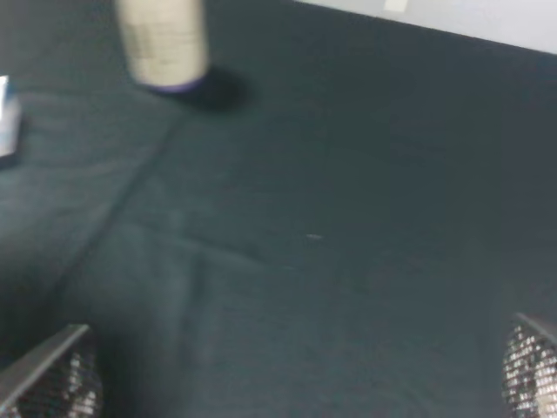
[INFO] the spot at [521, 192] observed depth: 0.46 m
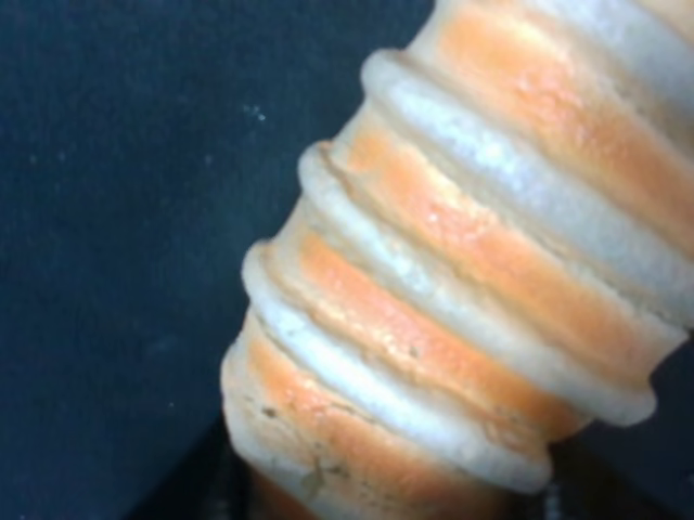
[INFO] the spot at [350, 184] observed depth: 0.09 m
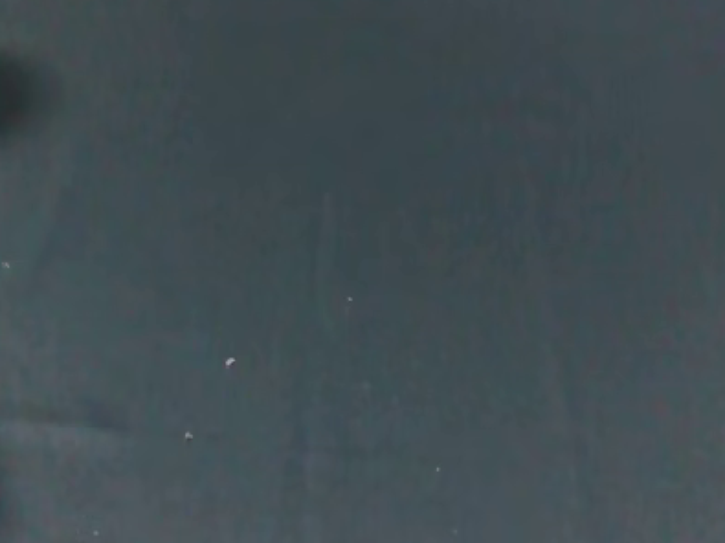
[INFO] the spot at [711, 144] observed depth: 0.53 m
